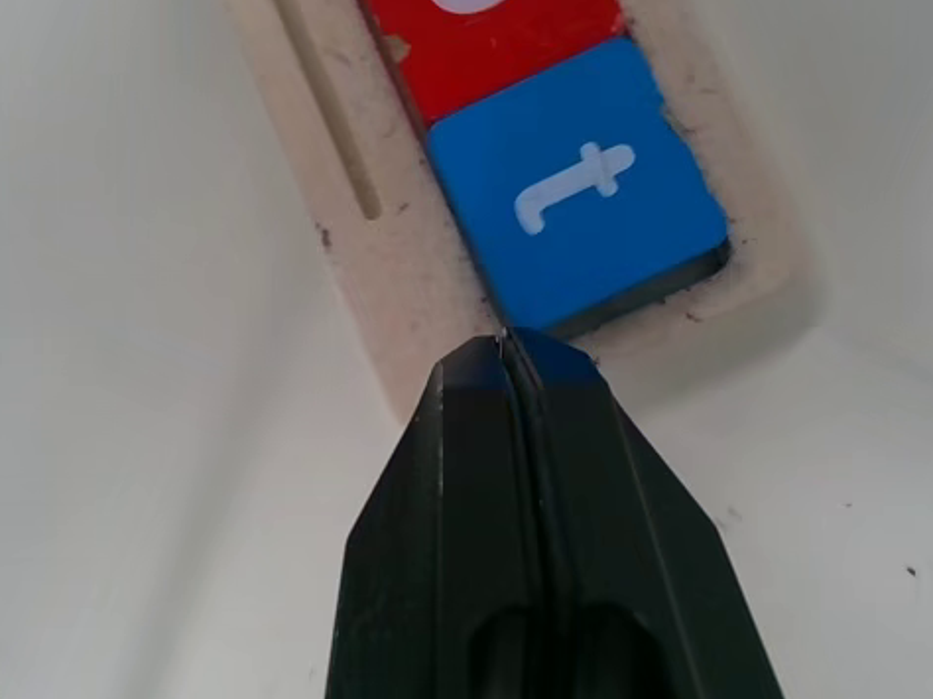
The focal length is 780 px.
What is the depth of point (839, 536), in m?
0.11
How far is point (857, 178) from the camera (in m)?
0.12
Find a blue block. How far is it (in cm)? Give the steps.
Position in the image: (581, 201)
Edge pixels: (526, 81), (632, 306)
Apparent size = sqrt((632 - 526)^2 + (306 - 81)^2) = 249 px
True size: about 3.3 cm
Distance = focal length * true size / apparent size = 780 * 3.3 / 249 = 10.3 cm
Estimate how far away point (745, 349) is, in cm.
11.3
